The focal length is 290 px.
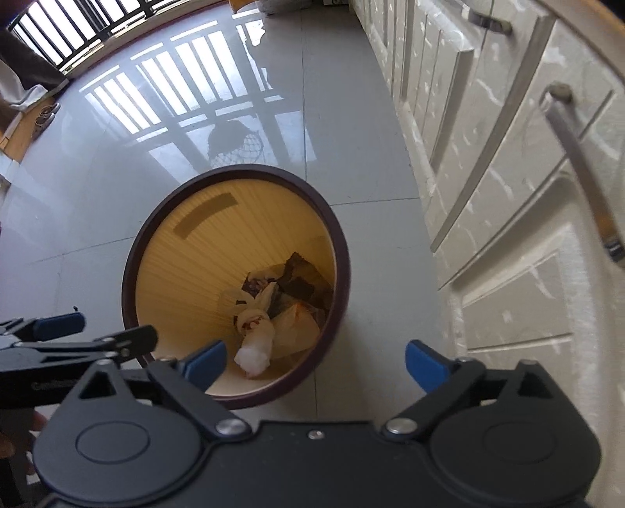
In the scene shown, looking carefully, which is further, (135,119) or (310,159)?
(135,119)

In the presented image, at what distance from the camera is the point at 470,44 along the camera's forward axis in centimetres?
16.4

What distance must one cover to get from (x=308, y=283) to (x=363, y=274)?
0.342 ft

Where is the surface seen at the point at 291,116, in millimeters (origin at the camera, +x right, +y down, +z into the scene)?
(-70, -384, 645)

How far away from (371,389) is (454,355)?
16.7 centimetres

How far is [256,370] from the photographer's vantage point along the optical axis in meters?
0.35

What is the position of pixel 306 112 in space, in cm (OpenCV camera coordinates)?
(-3.3, -39.3, 64.3)

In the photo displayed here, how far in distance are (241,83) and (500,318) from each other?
88.9cm

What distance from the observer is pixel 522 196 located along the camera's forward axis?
158 millimetres

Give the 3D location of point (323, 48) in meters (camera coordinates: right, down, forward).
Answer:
(0.010, -0.714, 0.730)

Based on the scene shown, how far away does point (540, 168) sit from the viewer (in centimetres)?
13.1

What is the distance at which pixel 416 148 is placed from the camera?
423 mm

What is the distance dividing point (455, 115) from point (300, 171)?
1.294 ft

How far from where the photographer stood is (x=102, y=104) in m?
0.89

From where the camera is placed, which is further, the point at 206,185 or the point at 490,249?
the point at 206,185

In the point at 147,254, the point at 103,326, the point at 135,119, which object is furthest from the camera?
the point at 135,119

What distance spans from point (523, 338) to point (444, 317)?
0.21m

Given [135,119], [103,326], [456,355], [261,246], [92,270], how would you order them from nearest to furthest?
[456,355]
[261,246]
[103,326]
[92,270]
[135,119]

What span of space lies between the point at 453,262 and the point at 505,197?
0.492 feet

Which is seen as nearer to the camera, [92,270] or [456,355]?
[456,355]

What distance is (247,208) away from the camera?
35.3 centimetres

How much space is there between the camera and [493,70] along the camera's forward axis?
0.15 m

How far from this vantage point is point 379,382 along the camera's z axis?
0.45 metres
